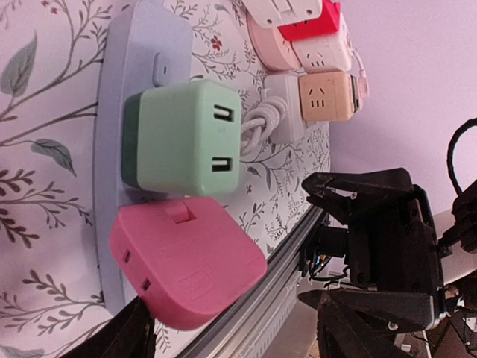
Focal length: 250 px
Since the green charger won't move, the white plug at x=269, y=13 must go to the left in the image to meet it.
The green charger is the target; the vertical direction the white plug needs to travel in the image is down.
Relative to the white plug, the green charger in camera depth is closer.
